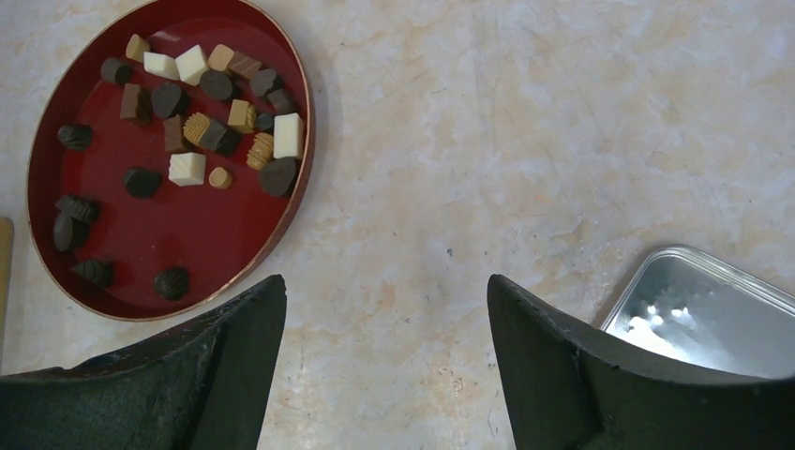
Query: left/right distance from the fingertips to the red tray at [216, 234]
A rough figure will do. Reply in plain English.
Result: The lateral move that lines the hand up with the red tray is 15 cm left.
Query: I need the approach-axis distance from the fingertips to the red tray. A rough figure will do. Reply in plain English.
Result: In the pointing direction, the distance still to close between the jaws and the red tray is 14 cm.
